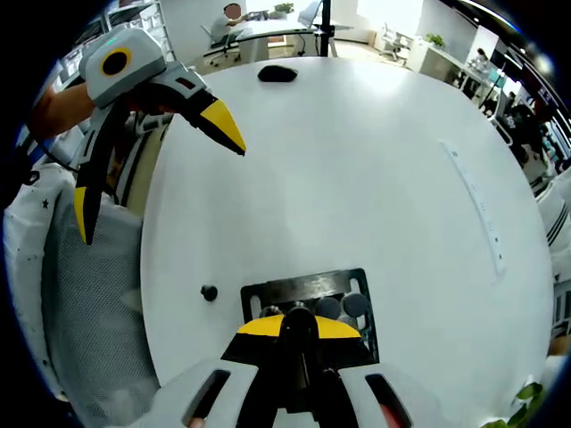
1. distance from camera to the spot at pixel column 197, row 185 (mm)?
247mm.
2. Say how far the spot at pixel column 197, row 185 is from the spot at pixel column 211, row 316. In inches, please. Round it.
7in.
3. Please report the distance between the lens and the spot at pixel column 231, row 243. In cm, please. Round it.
22cm.
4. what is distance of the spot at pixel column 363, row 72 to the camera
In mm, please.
388mm.
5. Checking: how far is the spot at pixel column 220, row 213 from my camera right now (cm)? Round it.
23cm.
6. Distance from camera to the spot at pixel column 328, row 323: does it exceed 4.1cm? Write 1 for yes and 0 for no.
1
